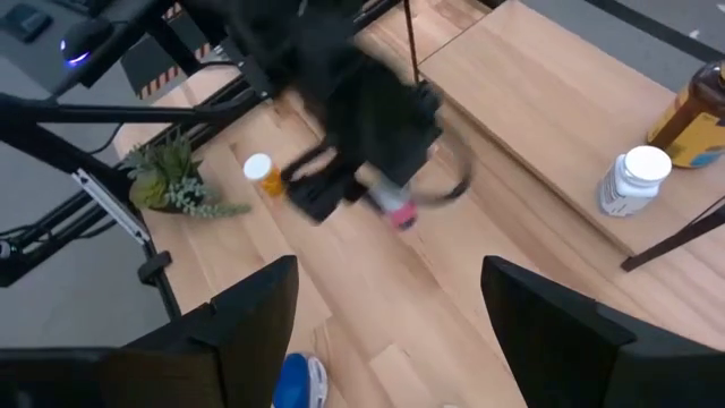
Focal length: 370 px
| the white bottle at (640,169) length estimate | 3.4 inches. |
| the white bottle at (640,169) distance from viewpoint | 14.1 inches. |
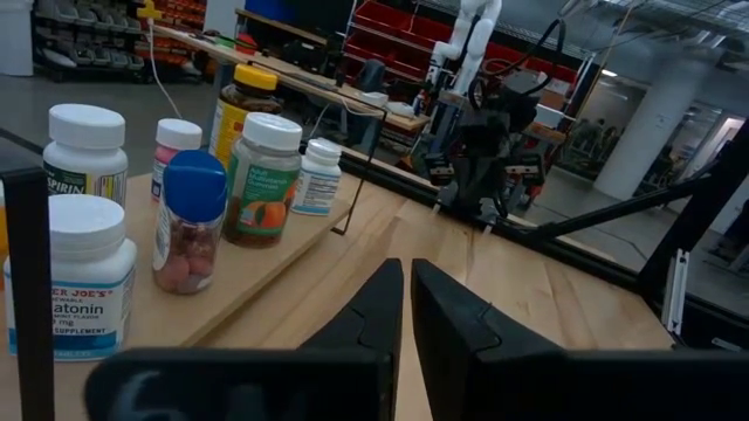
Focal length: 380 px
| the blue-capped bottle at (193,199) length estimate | 4.0 inches. |
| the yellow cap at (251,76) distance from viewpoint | 16.6 inches. |
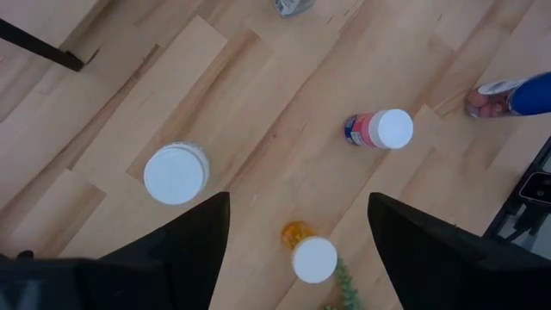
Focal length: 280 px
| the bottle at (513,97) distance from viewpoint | 12.1 inches. |
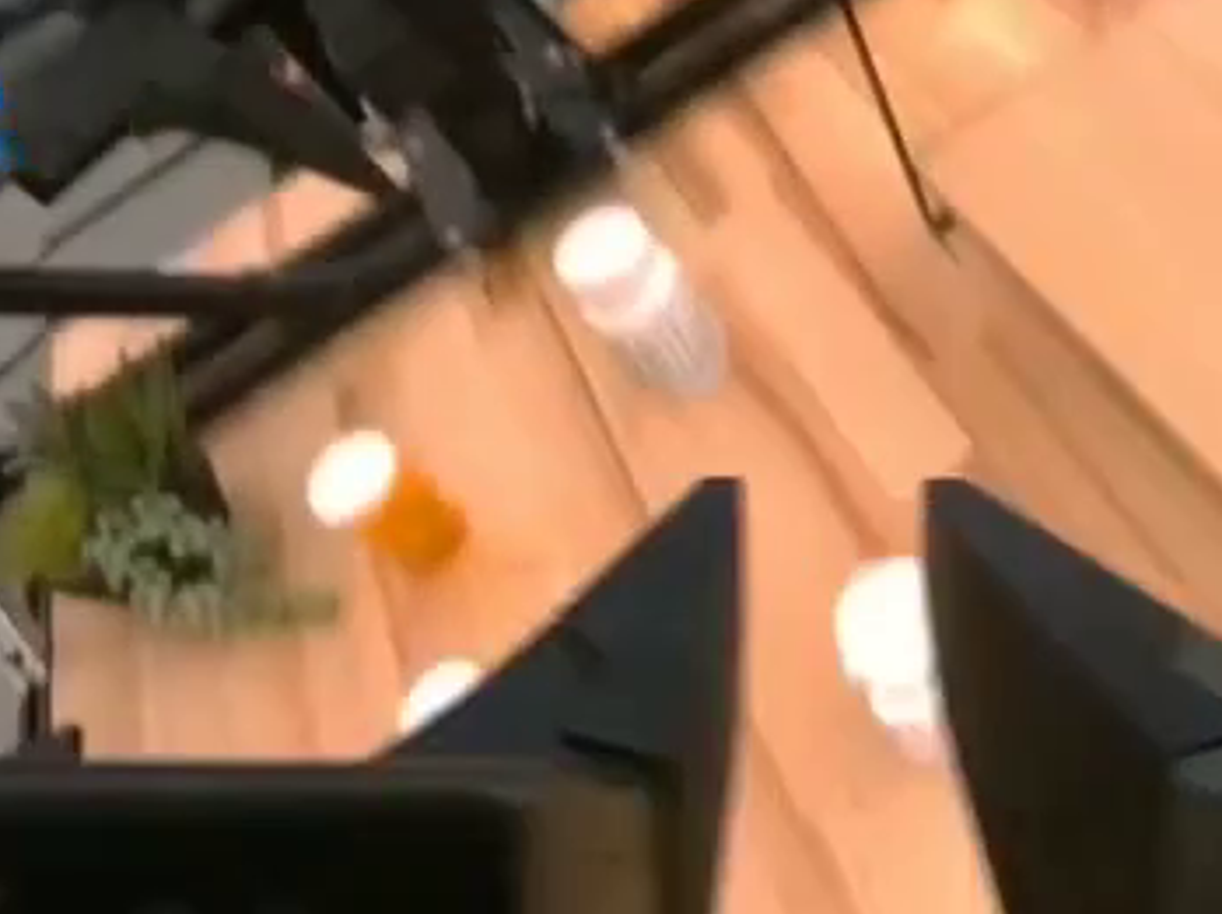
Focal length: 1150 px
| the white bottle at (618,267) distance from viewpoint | 19.3 inches. |
